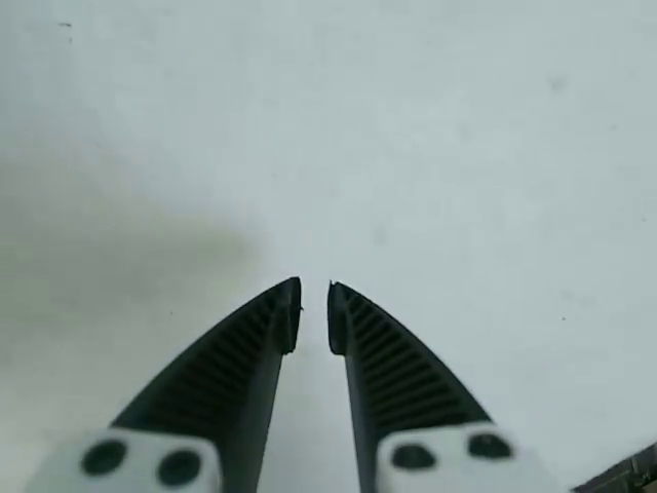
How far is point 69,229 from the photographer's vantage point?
14.7cm

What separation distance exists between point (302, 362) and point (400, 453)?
0.334 feet

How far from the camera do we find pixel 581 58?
0.161 meters

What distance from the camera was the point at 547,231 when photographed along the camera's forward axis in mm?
177

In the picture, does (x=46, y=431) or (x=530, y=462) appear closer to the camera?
(x=530, y=462)

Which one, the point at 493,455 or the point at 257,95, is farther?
the point at 257,95

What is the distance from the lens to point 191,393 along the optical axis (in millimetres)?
91

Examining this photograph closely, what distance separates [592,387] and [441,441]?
0.536 feet

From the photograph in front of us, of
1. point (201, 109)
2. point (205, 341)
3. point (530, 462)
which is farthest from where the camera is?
point (201, 109)

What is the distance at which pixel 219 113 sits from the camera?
146mm

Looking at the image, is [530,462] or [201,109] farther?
[201,109]

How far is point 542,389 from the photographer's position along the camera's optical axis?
0.654 feet

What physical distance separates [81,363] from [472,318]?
0.143m

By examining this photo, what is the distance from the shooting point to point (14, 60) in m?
0.132

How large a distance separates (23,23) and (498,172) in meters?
0.156

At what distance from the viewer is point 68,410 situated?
16.3 centimetres

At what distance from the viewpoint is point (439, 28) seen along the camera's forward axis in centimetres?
15.0

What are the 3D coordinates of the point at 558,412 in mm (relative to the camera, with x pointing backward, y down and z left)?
(-205, 75, -103)

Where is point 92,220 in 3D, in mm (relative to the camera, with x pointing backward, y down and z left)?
(-147, -6, 72)

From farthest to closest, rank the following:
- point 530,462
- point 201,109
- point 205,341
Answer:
point 201,109 → point 205,341 → point 530,462

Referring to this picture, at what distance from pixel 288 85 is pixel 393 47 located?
0.118 ft

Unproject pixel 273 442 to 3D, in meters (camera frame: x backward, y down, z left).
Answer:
(-0.183, 0.079, 0.019)

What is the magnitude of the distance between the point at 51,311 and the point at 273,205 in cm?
8.0
